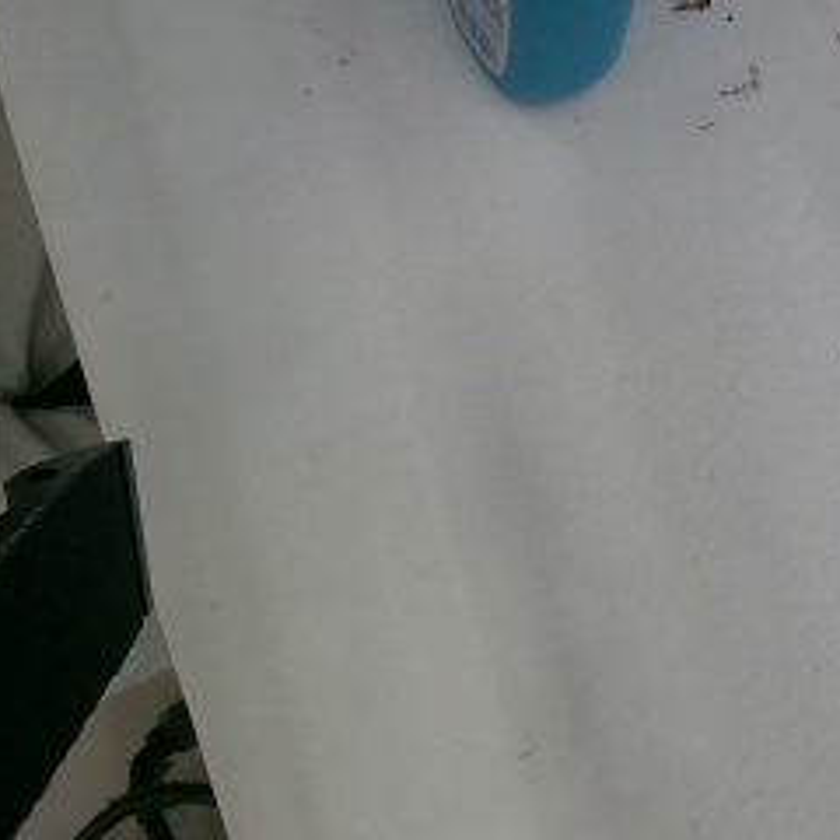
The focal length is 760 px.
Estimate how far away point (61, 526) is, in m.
0.080
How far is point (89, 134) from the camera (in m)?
0.271
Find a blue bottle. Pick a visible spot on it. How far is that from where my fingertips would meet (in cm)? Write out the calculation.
Where the fingertips would meet: at (479, 463), depth: about 11.2 cm
Blue bottle: at (547, 43), depth: about 22.0 cm
Ahead = object depth - fingertip depth = 22.0 - 11.2 = 10.8 cm
Right of the fingertips: about 2.9 cm
Down from the fingertips: about -11.6 cm
Total distance = sqrt(ahead^2 + right^2 + down^2) = sqrt(10.8^2 + 2.9^2 + (-11.6)^2) = 16.1 cm
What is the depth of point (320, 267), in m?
0.258
